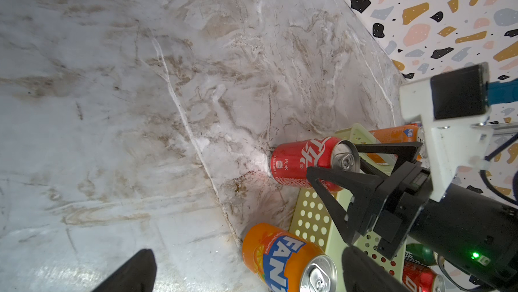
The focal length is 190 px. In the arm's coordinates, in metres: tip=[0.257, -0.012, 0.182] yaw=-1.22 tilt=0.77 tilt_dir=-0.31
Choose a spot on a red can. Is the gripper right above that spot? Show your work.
Red can: pixel (325, 152)
Where the gripper would land: (178, 206)
Error right in the image ~ 0.142 m
Error up in the image ~ 0.059 m
Image right, in the arm's axes = (cos(yaw), sin(yaw)) = (cos(-1.22), sin(-1.22)) = (0.344, -0.939)
Image up, in the arm's axes = (-sin(yaw), cos(yaw)) = (0.939, 0.344)
Move = error right * image right + error up * image up = 0.142 * (0.344, -0.939) + 0.059 * (0.939, 0.344) = (0.104, -0.113) m
New position = tip + move = (0.257, -0.012) + (0.104, -0.113) = (0.361, -0.125) m
Distance to move = sqrt(0.104**2 + (-0.113)**2) = 0.154 m
Lined up (within 0.02 m)? 0.154 >= 0.02, so no
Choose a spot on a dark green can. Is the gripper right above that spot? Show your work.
Dark green can: pixel (419, 253)
Where the gripper would land: (178, 206)
Error right in the image ~ 0.402 m
Error up in the image ~ -0.099 m
Image right, in the arm's axes = (cos(yaw), sin(yaw)) = (cos(-1.22), sin(-1.22)) = (0.344, -0.939)
Image up, in the arm's axes = (-sin(yaw), cos(yaw)) = (0.939, 0.344)
Move = error right * image right + error up * image up = 0.402 * (0.344, -0.939) + (-0.099) * (0.939, 0.344) = (0.045, -0.412) m
New position = tip + move = (0.257, -0.012) + (0.045, -0.412) = (0.302, -0.424) m
Distance to move = sqrt(0.045**2 + (-0.412)**2) = 0.414 m
Lined up (within 0.02 m)? 0.414 >= 0.02, so no
